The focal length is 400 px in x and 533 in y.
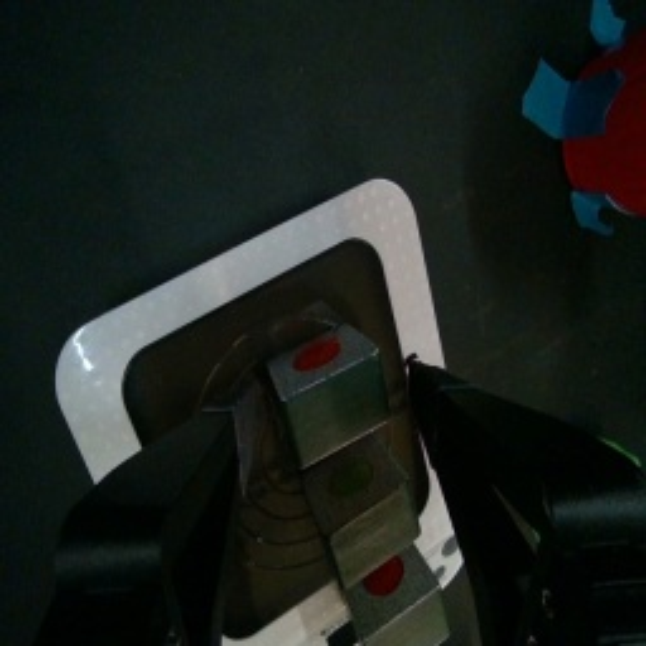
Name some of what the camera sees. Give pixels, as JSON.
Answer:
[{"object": "white tray", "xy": [112, 379]}]

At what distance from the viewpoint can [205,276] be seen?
139mm

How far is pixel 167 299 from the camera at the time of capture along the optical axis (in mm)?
137

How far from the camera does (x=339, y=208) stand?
0.15m
